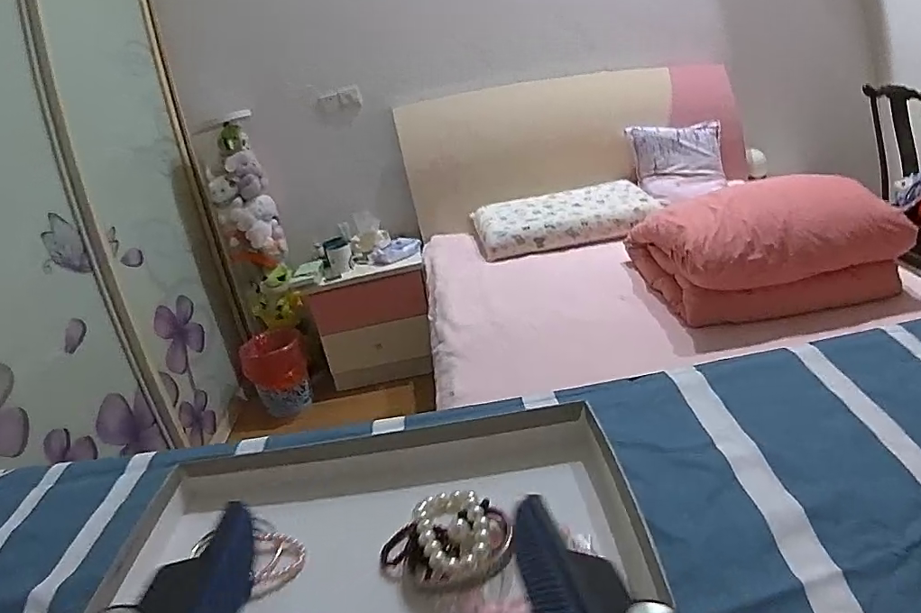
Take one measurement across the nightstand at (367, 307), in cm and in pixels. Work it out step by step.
Real span ≈ 45.7 cm
Endpoints: (359, 265), (382, 382)
Span in pixels = √((382 − 359)² + (382 − 265)²) = 119 px
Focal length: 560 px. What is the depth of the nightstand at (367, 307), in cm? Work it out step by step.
Distance = focal length × real span ÷ span in pixels = 560 × 45.7 ÷ 119 = 215.1 cm
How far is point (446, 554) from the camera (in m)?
0.30
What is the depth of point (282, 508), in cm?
39.7
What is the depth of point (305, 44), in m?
1.95
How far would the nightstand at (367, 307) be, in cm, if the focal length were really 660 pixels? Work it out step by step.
Distance = focal length × real span ÷ span in pixels = 660 × 45.7 ÷ 119 = 253.5 cm
